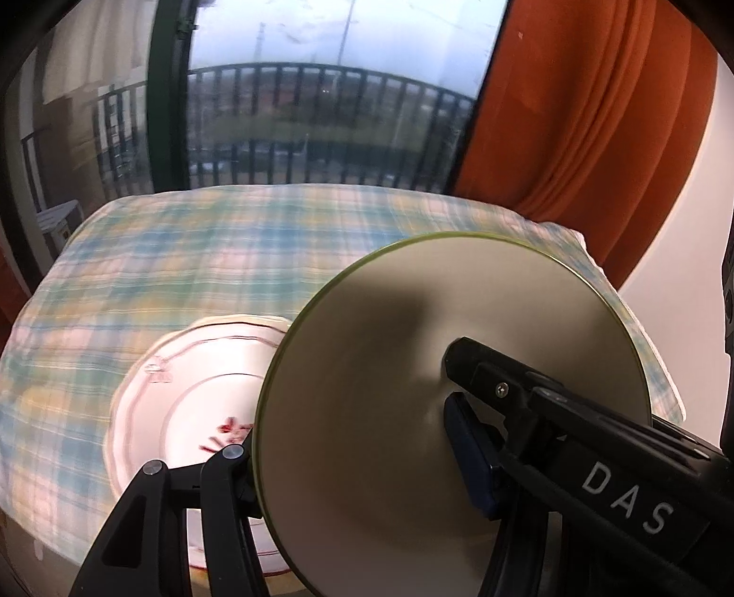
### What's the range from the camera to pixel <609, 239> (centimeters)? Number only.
59.1

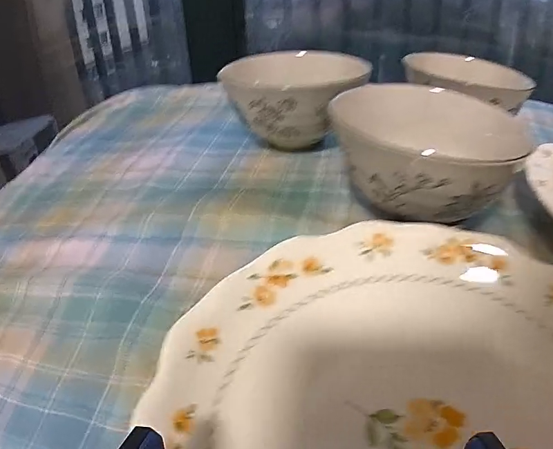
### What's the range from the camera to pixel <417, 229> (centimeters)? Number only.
20.1

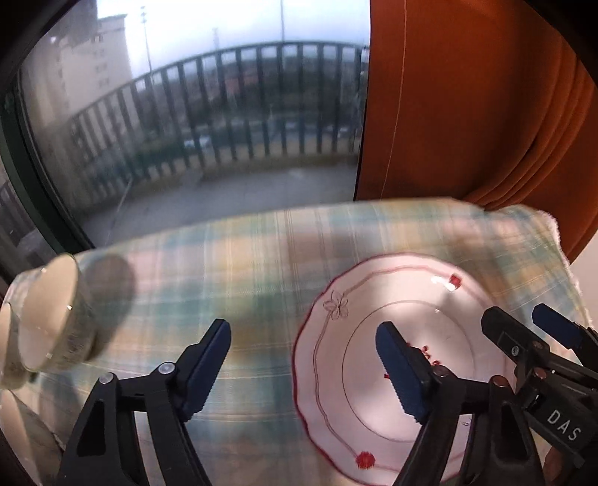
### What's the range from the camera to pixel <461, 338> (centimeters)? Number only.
15.0

